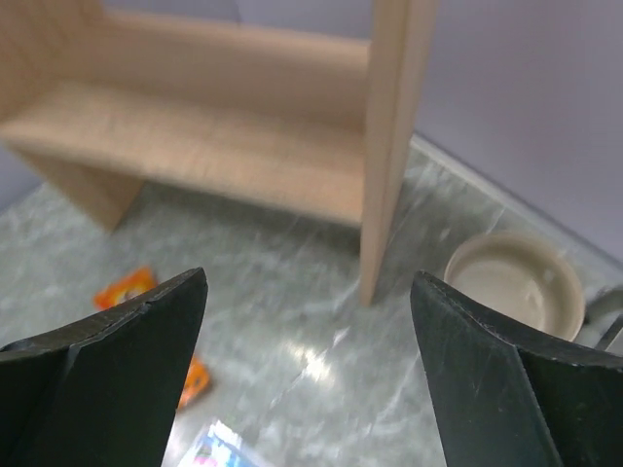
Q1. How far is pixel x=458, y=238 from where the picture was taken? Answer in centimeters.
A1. 50.9 centimeters.

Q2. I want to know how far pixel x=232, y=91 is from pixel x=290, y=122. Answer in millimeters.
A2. 73 millimeters.

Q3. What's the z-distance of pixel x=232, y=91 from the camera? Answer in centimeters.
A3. 36.6 centimeters.

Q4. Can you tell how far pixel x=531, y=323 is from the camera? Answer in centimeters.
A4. 44.3 centimeters.

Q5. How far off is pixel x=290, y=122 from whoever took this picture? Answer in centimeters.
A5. 34.1 centimeters.

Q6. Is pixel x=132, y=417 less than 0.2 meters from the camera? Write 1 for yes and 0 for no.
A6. 1

